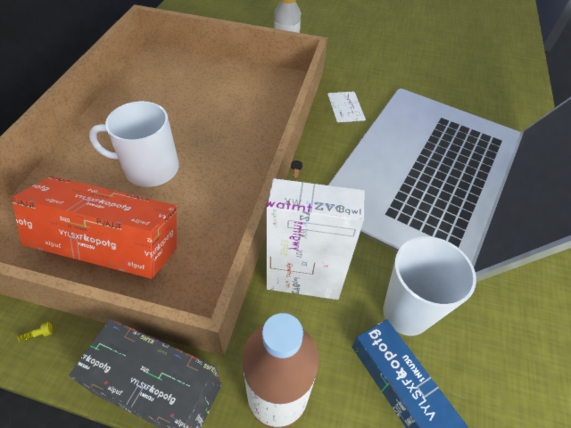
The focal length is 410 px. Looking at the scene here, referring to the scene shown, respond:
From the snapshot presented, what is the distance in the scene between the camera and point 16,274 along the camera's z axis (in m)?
0.46

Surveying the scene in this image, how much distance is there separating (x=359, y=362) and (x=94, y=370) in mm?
290

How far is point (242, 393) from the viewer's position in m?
0.46

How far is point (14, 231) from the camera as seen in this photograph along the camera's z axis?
57.6 cm

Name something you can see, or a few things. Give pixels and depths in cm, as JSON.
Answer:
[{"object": "laptop", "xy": [465, 182], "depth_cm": 65.1}, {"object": "card", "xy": [346, 107], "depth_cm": 77.3}, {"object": "box", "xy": [96, 226], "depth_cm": 48.8}]

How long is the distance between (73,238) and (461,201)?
1.795 feet

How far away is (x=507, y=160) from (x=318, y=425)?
0.52 metres

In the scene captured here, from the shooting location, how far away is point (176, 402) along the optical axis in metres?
0.39

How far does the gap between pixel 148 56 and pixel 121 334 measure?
628 mm

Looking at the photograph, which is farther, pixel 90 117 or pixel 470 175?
pixel 90 117

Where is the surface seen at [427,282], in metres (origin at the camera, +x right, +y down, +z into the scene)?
(0.177, 0.085, 0.509)

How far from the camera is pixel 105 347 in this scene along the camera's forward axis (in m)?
0.42

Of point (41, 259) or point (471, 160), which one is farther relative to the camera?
point (471, 160)

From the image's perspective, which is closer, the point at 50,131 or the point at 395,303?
the point at 395,303

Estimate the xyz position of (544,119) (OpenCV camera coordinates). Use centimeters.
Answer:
(42.8, -15.5, 67.6)

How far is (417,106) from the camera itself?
0.76m

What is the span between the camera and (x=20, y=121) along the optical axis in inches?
23.93

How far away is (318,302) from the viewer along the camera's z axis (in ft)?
1.74
